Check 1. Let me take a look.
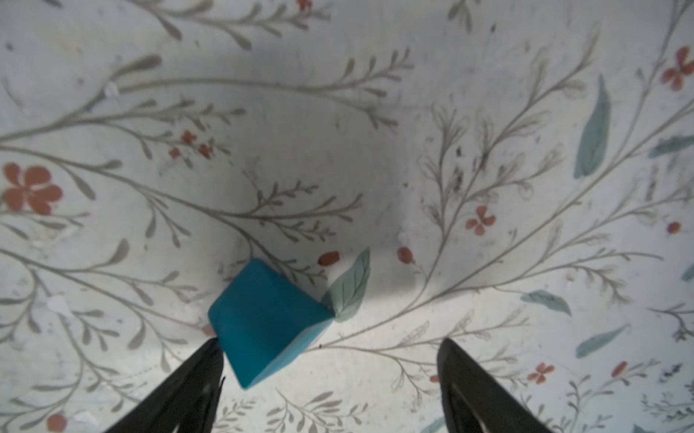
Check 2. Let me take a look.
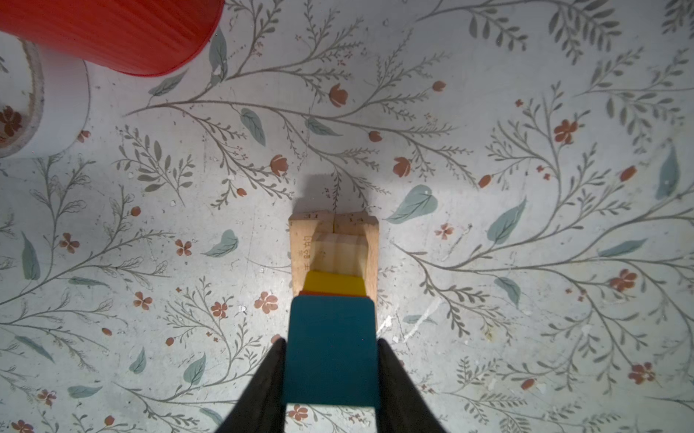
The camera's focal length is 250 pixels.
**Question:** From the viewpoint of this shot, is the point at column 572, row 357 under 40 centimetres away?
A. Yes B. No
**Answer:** A

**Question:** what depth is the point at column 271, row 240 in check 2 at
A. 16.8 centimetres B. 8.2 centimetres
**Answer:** A

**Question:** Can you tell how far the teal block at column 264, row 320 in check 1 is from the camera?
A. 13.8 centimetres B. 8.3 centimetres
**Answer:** B

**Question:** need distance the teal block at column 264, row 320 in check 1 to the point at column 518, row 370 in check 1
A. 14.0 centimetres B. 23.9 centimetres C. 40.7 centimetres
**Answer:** A

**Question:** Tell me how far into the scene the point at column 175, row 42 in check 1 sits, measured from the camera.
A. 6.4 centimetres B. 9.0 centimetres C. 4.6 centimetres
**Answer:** A

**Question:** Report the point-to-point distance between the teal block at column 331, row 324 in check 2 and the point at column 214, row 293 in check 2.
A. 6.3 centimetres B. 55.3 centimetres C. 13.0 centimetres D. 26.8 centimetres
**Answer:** C

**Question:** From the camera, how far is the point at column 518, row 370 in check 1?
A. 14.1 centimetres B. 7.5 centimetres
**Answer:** A

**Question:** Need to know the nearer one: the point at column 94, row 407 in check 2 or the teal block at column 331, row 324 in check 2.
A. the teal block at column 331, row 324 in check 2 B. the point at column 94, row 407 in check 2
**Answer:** A

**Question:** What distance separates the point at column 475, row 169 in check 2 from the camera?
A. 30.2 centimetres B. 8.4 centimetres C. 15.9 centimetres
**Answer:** C

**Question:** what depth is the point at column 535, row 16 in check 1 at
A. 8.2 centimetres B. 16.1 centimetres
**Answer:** A

